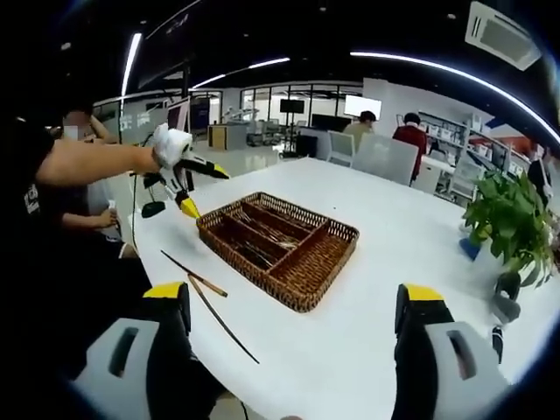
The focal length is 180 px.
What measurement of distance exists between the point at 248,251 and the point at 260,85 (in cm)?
630.6

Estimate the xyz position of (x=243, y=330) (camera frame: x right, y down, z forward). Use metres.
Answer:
(-0.075, 0.205, 0.244)

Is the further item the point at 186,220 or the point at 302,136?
the point at 302,136

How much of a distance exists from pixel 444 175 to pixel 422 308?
3.334 meters

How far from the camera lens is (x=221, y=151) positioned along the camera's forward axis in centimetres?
460.0

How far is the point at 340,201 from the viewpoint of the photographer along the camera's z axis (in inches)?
27.78

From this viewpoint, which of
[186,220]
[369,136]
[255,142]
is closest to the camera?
[186,220]

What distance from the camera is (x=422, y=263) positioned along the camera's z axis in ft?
1.346

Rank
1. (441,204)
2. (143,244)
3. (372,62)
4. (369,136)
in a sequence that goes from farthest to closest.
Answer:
(372,62), (369,136), (441,204), (143,244)

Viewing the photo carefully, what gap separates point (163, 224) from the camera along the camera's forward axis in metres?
0.480

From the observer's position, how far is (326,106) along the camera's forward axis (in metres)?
4.897

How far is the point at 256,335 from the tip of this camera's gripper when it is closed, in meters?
0.201

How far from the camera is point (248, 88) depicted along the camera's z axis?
207.17 inches

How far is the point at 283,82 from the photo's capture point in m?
4.983

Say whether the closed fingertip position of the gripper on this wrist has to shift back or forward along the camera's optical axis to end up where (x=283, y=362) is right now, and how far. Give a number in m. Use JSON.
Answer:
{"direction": "forward", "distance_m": 0.070}

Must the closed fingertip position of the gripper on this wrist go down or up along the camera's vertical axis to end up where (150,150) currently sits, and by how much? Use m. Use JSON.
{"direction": "up", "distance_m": 0.165}

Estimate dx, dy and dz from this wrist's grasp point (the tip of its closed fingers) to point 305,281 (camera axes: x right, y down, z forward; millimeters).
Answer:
(21, 101, 226)

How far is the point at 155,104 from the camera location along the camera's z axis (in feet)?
13.339

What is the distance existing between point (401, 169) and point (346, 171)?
1.258 feet

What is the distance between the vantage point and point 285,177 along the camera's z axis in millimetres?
917

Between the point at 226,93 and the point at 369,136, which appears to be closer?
the point at 369,136

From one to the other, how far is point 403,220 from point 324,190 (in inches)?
14.34

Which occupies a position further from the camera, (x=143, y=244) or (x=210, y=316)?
(x=143, y=244)

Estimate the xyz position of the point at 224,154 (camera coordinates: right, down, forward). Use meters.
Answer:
(-1.645, -1.265, 4.338)

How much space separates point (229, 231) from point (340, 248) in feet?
0.972

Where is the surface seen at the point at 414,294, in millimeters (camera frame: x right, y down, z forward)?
(69, 50, 76)

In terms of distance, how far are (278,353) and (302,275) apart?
0.179 metres
